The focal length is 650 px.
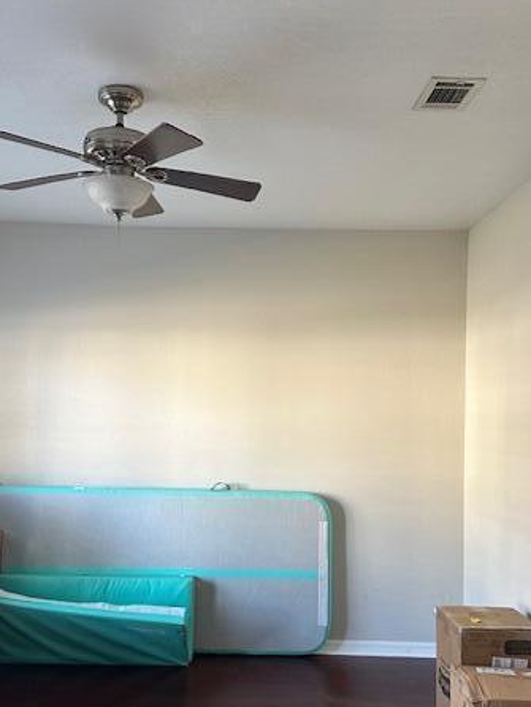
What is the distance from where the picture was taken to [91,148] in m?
2.26

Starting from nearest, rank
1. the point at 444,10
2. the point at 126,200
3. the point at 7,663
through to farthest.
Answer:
the point at 444,10, the point at 126,200, the point at 7,663

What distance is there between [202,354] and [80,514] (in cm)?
123

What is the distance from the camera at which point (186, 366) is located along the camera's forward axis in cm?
406

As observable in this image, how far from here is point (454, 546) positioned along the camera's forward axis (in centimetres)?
394

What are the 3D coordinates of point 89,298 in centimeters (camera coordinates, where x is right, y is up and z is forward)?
(-110, 33, 409)

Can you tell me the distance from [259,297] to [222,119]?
5.34ft

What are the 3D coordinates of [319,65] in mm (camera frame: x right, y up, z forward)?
(170, 905, 2167)

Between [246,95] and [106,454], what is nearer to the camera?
[246,95]

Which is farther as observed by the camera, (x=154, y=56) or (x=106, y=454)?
(x=106, y=454)

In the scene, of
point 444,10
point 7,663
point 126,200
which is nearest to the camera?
point 444,10

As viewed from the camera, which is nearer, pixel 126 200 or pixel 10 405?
pixel 126 200

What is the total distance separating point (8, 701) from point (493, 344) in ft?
10.2

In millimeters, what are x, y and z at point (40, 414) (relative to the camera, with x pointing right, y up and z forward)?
(-1401, -382, 4023)

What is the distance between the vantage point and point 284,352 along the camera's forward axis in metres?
4.07

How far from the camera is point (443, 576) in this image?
390 cm

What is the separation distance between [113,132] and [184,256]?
6.19 ft

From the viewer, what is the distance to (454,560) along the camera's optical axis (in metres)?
3.92

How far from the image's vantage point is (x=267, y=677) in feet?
11.4

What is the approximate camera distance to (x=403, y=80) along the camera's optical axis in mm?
2260

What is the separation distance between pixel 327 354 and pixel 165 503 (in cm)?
135

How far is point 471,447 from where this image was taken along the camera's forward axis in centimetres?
388

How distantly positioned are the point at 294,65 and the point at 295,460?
2.42m
